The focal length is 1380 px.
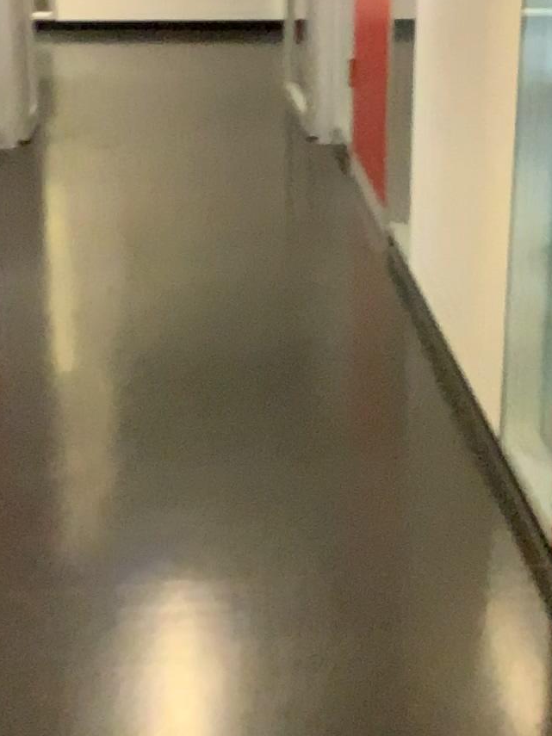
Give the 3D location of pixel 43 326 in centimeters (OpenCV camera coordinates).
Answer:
(-67, -12, 403)

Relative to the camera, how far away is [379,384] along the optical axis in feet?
11.9

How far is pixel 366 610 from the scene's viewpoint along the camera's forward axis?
2.65 m

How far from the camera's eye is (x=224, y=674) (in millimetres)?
2459

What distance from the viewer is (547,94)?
9.20 feet

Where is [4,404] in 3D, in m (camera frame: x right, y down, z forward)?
(-0.68, 0.09, 3.53)

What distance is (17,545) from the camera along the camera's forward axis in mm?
2876

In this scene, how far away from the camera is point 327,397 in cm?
356

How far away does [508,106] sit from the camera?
3.18 metres

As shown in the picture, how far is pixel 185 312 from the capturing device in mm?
4119

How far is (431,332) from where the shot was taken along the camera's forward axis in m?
3.95
